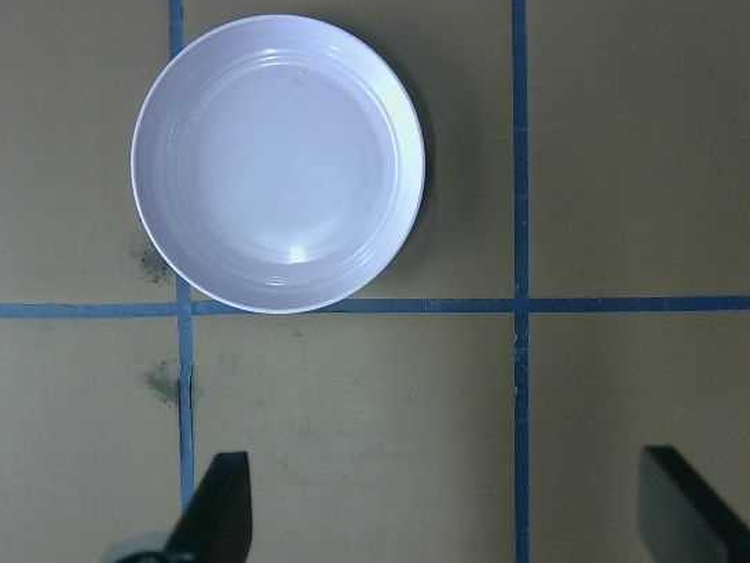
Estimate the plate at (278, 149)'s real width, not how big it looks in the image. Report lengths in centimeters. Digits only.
19.6
